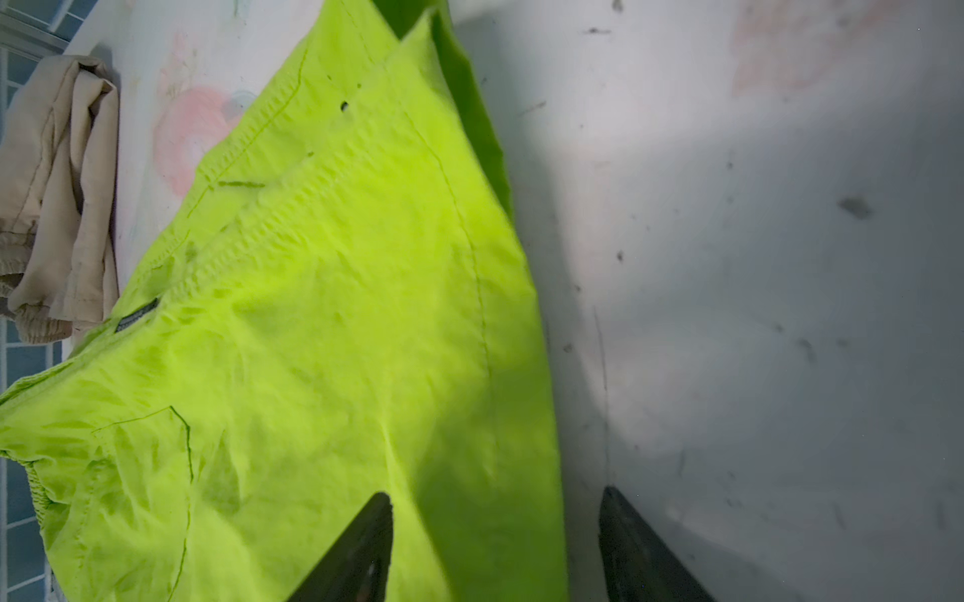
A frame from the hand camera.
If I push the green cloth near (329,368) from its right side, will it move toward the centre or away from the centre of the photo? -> away from the centre
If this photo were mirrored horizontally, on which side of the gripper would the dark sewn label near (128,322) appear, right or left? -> right
